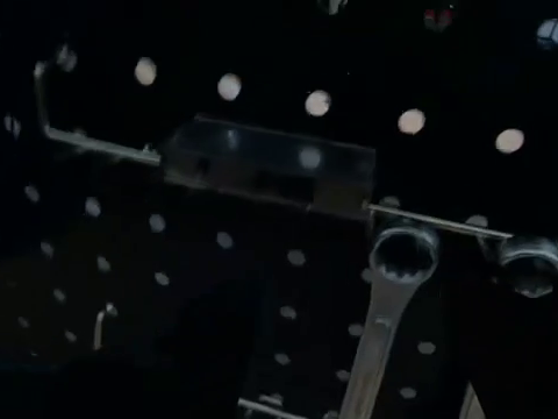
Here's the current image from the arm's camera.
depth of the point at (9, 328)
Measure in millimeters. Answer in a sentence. The scene depth at the point at (9, 328) is 248mm.
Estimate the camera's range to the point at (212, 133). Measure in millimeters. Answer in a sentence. From where the picture was taken, the point at (212, 133) is about 130mm away.
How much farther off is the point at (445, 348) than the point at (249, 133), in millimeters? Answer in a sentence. The camera's distance to the point at (445, 348) is greater than its distance to the point at (249, 133) by 27mm.
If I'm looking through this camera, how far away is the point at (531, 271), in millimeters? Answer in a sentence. The point at (531, 271) appears at a camera distance of 110mm.
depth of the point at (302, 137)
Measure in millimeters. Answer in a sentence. The depth of the point at (302, 137) is 133mm.
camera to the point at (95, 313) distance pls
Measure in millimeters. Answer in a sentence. The estimated depth of the point at (95, 313) from the camera is 217mm.
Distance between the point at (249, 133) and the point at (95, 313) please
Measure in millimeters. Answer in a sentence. The distance separating the point at (249, 133) and the point at (95, 313) is roughly 149mm.
